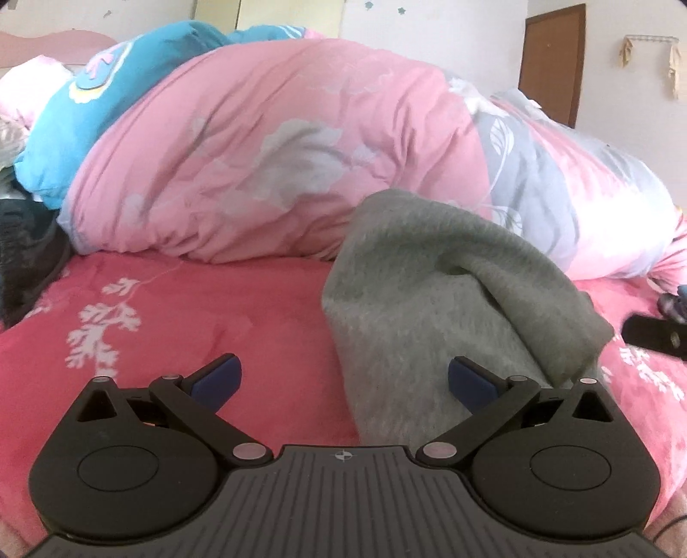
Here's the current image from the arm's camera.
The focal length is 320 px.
- distance from camera to the blue pillow at column 112, row 95: 0.241 m.
- the grey fleece garment at column 434, row 301 depth from viewpoint: 0.193 m.
- the red floral blanket at column 206, row 309 z-depth: 0.281 m.
- shallower of the surface at column 115, row 70 and the surface at column 557, row 219: The surface at column 115, row 70.
- camera depth of the surface at column 444, row 368: 0.151 m.
- shallower of the surface at column 90, row 413 and the surface at column 479, row 328: The surface at column 90, row 413.
- estimated depth of the surface at column 535, row 214: 0.356 m.
